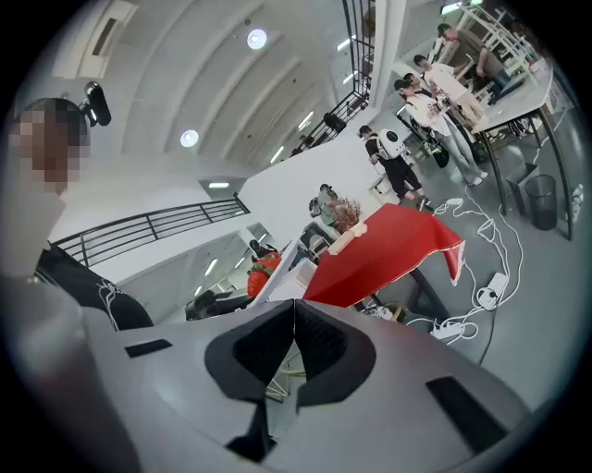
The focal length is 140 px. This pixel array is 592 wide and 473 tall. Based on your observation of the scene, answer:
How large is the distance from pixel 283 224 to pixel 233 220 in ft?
4.899

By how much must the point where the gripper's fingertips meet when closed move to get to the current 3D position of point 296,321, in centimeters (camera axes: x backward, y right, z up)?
(0.8, 0.7, -1.6)

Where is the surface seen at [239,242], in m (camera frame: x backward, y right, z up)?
(-4.689, -2.000, -0.289)

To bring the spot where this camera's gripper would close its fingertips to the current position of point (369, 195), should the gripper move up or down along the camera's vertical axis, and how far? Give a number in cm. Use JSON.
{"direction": "up", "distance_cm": 101.4}

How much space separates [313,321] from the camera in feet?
0.273

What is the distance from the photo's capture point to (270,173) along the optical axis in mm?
4006

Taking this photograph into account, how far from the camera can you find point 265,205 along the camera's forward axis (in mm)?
4288

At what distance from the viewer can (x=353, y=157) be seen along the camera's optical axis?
3.130 m

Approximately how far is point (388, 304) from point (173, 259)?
3379 millimetres

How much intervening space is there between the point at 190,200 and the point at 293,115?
5474mm

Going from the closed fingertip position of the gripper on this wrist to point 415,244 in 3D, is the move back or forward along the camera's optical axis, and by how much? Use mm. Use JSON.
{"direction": "forward", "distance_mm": 305}

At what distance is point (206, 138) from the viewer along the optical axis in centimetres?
386.2

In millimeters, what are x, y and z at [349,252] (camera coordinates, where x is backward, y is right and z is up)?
(-768, 303, -106)

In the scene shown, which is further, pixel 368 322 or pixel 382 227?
pixel 382 227

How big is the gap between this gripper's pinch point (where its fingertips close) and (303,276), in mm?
1872

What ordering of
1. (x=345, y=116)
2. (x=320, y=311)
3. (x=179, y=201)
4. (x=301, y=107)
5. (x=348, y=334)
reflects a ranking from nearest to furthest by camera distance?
(x=348, y=334) < (x=320, y=311) < (x=179, y=201) < (x=345, y=116) < (x=301, y=107)

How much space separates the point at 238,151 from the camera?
17.463 feet

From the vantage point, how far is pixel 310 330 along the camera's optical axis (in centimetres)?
8.6

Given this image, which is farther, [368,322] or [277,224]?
[277,224]

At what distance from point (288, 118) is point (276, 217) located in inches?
185.69

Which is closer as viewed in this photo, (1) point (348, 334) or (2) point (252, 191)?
(1) point (348, 334)

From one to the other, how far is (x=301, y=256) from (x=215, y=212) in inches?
110.56

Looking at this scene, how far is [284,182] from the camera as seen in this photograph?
3893 millimetres

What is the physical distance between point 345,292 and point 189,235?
3.388 meters

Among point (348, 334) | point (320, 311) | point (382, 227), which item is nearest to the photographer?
point (348, 334)

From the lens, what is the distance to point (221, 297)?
0.707 ft

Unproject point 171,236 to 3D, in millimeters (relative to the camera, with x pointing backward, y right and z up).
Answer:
(-2365, -2617, -57)
